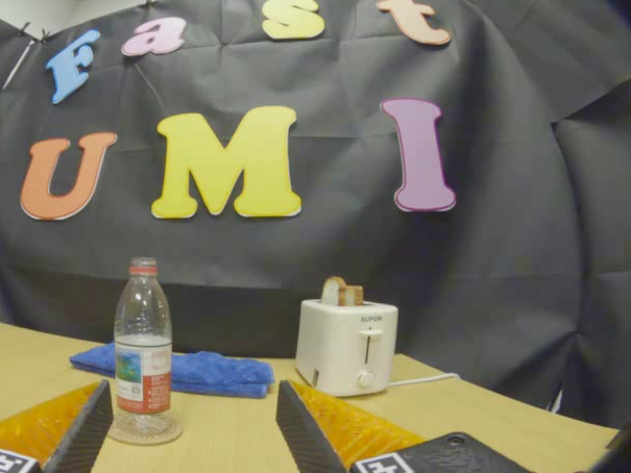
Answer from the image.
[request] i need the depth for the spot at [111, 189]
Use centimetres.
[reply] 75.6
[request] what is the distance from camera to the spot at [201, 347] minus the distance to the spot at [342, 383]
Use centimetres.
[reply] 23.7
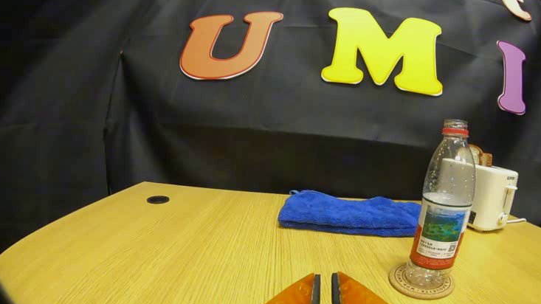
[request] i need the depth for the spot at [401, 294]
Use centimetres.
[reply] 18.2
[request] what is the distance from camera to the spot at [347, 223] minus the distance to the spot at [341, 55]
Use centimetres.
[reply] -19.6
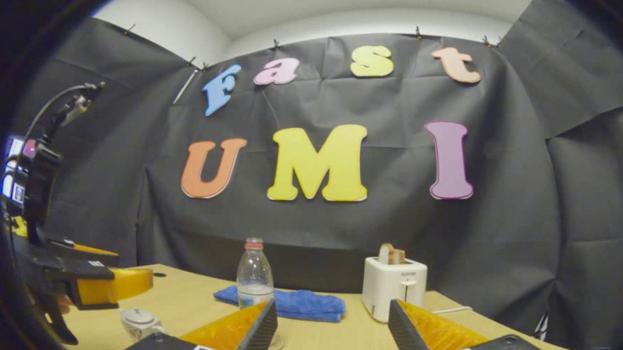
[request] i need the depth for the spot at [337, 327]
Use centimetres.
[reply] 39.5
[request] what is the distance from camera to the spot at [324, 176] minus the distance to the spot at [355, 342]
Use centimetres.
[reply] 47.3
